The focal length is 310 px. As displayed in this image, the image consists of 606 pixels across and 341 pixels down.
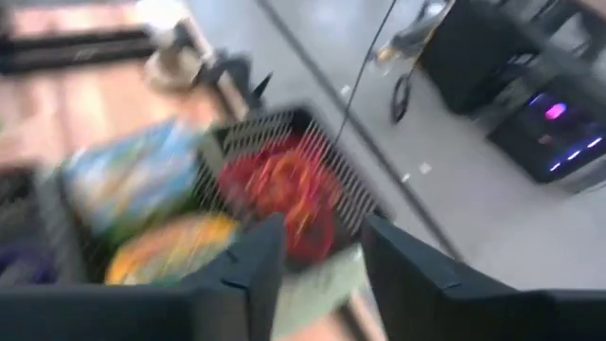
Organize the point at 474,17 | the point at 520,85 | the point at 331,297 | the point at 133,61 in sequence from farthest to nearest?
the point at 520,85, the point at 474,17, the point at 133,61, the point at 331,297

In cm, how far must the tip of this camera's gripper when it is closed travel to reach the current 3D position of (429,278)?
5.0

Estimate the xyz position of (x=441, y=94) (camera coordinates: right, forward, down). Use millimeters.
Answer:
(1048, 2258, -576)

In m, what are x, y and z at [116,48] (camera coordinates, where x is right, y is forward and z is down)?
(-0.336, 0.559, -0.227)

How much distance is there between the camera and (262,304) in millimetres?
70

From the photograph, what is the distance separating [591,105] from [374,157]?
1274 millimetres

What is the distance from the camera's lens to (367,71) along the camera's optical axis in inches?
88.24

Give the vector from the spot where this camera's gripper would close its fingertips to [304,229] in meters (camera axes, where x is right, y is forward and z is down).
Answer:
(-0.006, 0.187, 0.037)

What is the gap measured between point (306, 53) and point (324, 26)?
1.427 feet

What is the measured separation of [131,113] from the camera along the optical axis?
508 mm

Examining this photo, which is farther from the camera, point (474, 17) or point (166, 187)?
point (474, 17)

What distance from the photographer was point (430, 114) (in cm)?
213.1

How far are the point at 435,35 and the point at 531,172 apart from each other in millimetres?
1172

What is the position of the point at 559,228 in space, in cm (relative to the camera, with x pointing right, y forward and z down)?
(154.0, 180.3, 33.6)

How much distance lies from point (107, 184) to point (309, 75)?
6.458ft

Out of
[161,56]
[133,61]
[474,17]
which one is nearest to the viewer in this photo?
[161,56]

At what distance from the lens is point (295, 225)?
0.29 metres

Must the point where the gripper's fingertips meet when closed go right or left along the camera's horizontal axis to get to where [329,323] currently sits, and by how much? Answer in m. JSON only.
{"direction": "right", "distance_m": 0.028}

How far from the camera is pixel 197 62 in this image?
0.57 metres

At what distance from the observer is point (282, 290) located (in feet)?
0.86

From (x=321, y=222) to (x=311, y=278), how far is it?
55 mm

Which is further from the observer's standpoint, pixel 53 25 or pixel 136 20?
pixel 136 20

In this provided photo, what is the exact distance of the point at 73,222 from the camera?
8.18 inches

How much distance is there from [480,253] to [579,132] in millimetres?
1021

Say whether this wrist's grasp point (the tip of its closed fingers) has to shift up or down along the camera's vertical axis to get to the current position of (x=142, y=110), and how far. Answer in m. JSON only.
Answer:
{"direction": "up", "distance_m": 0.123}

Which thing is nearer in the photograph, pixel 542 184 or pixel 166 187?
pixel 166 187

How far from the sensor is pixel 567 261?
5.482 feet
